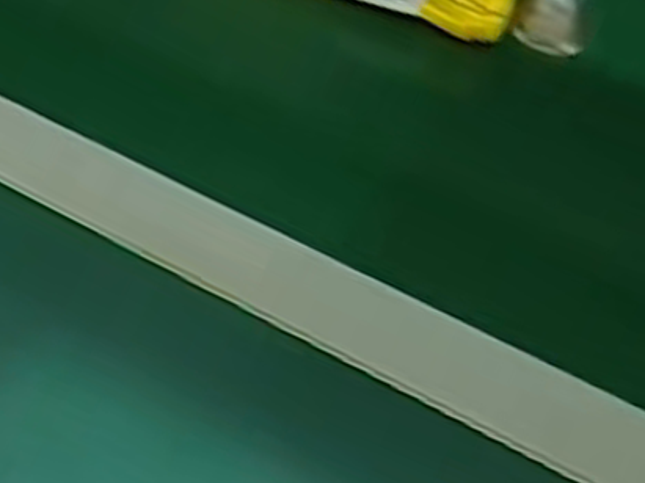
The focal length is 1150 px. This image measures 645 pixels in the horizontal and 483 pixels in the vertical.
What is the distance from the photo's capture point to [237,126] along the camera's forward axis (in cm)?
111.7

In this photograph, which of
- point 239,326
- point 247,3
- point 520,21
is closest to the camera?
point 239,326

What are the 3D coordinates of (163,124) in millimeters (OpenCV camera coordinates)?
(-153, -113, 1107)

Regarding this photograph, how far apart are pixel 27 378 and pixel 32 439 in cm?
2.6

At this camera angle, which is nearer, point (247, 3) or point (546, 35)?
point (546, 35)

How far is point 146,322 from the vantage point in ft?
1.634

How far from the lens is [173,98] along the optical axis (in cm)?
108.8

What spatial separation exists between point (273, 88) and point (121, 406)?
640 millimetres

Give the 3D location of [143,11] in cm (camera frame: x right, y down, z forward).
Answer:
(-16.5, -21.2, 105.1)

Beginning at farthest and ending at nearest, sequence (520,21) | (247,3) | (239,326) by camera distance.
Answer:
1. (247,3)
2. (520,21)
3. (239,326)

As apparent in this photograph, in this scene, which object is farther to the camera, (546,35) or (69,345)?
(546,35)

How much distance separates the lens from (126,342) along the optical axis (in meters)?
0.496

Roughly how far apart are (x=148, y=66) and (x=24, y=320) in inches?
24.06

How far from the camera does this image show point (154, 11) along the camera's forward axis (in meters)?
1.050

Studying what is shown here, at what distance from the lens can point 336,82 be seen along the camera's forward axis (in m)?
1.098

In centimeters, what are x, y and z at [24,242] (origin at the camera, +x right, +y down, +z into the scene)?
(-13.2, 0.0, 50.5)

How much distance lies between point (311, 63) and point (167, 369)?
0.634 metres

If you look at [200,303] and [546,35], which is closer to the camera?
[200,303]

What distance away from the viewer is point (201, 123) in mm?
1107

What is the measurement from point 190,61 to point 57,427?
638mm

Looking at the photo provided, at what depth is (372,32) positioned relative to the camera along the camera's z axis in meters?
1.067

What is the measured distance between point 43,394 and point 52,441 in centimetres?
2.1

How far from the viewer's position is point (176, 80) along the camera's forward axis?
108.3cm
